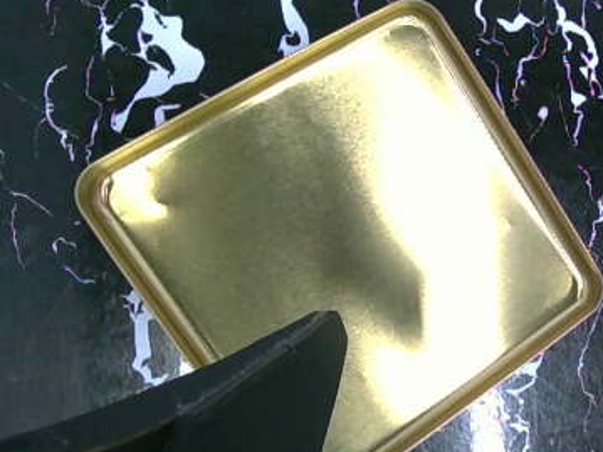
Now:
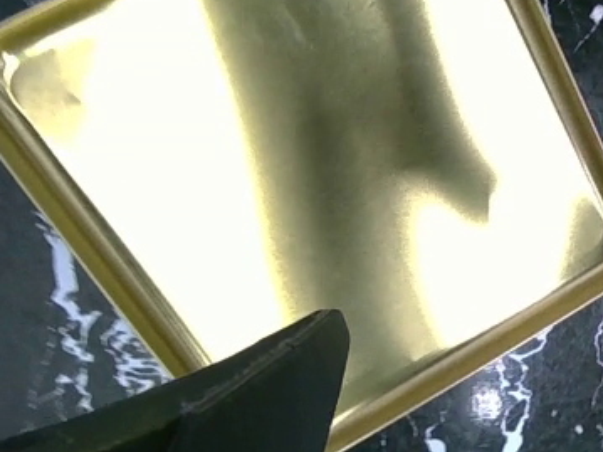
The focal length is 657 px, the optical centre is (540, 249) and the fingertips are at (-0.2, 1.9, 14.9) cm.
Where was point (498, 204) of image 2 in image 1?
[481, 261]
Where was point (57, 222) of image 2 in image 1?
[146, 298]
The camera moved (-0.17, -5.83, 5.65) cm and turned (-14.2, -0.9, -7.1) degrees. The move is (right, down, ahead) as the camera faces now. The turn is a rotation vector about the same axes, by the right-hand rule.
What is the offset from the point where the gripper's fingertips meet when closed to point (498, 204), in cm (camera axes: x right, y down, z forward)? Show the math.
In image 1: (481, 261)
Lens distortion: small
Corrected for the turn = (481, 261) rotated by (14.2, 0.9, 7.1) degrees = (499, 89)
Shift in y = 89 - 204 = -115 px
Pixels from centre = 89 - 249 = -160 px
Depth = (focal length * move down - pixels from centre * move ahead) / shift = (657 * (-5.83) - (-160) * 5.65) / (-115) = (-3830.31 - (-904)) / (-115) = -2926.31 / (-115) = 25.4 cm
Right of the camera = (x - centre x) * depth / focal length = (498 - 540) * 25.4 / 657 = -1.6 cm
Down from the camera = (y - centre y) * depth / focal length = (204 - 249) * 25.4 / 657 = -1.7 cm
Offset = (right, down, depth) - fingertips = (-1.6, -1.7, 25.4) - (-0.2, 1.9, 14.9) = (-1.4, -3.6, 10.5) cm
Would the fingertips close on that exact spot? no
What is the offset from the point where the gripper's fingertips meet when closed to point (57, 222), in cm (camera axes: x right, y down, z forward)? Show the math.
In image 1: (146, 298)
Lens distortion: small
Corrected for the turn = (146, 298) rotated by (14.2, 0.9, 7.1) degrees = (159, 85)
Shift in y = 85 - 222 = -137 px
Pixels from centre = 85 - 249 = -164 px
Depth = (focal length * move down - pixels from centre * move ahead) / shift = (657 * (-5.83) - (-164) * 5.65) / (-137) = (-3830.31 - (-926.6)) / (-137) = -2903.71 / (-137) = 21.2 cm
Right of the camera ~ -15.8 cm
Down from the camera ~ -0.9 cm
Offset = (right, down, depth) - fingertips = (-15.8, -0.9, 21.2) - (-0.2, 1.9, 14.9) = (-15.6, -2.8, 6.3) cm
Would the fingertips close on that exact spot? no
